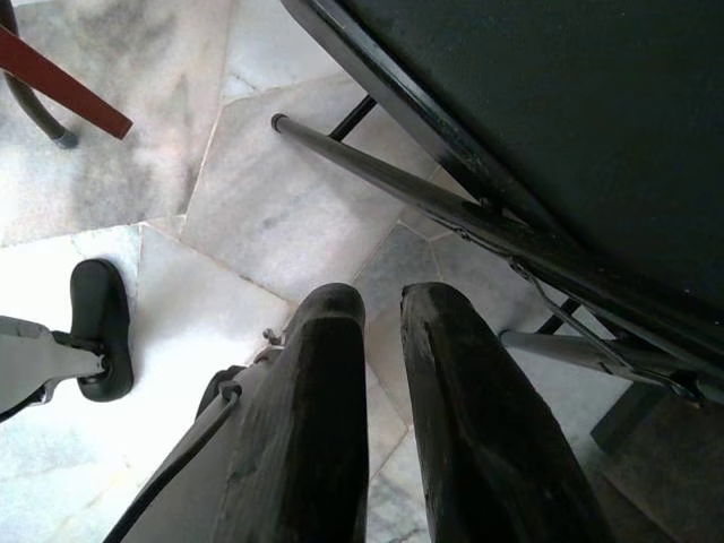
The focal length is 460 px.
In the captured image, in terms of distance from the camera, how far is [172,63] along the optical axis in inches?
24.42

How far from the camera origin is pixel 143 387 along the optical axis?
2.121 feet

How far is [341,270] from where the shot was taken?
25.58 inches

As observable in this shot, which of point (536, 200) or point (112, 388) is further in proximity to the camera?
point (112, 388)

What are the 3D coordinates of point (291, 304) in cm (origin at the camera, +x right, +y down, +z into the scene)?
(-9.9, 5.5, 64.8)

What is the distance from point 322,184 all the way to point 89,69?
13.56 inches

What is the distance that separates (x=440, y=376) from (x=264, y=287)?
59.7cm

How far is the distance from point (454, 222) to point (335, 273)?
0.41 metres

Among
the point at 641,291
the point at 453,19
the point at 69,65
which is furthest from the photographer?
the point at 69,65

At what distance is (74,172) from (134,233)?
11.4cm

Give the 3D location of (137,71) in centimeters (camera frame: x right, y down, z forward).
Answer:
(-30.3, -26.4, 61.6)

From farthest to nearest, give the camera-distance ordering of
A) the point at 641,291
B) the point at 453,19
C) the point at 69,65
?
the point at 69,65 > the point at 453,19 > the point at 641,291

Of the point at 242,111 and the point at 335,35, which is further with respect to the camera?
the point at 242,111

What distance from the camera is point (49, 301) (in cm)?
63.7

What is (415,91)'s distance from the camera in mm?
208

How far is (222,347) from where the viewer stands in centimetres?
64.7

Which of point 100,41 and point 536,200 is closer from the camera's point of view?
point 536,200

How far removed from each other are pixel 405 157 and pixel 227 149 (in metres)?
0.24

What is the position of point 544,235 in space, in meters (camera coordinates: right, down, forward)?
(0.086, -0.014, 0.212)

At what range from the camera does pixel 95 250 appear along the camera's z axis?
633 millimetres

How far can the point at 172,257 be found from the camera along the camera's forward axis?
637mm

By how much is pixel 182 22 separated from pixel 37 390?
494mm

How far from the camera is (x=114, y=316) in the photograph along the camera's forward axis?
608 millimetres
